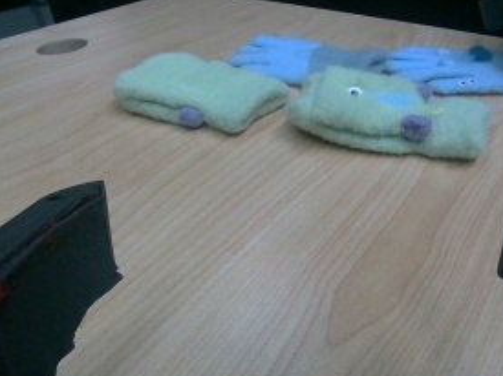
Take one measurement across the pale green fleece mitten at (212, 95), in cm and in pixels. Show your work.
True size ≈ 10.8 cm
Endpoints: (121, 75), (273, 110)
Size in pixels = √((273 − 121)² + (110 − 75)²) = 156 px
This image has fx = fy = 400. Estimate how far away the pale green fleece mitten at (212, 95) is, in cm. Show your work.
Distance = focal length × true size / size in pixels = 400 × 10.8 / 156 = 27.7 cm
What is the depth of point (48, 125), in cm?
27.2
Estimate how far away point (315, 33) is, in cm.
40.5
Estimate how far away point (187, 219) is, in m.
0.190
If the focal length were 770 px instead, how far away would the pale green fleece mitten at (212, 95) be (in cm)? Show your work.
Distance = focal length × true size / size in pixels = 770 × 10.8 / 156 = 53.3 cm
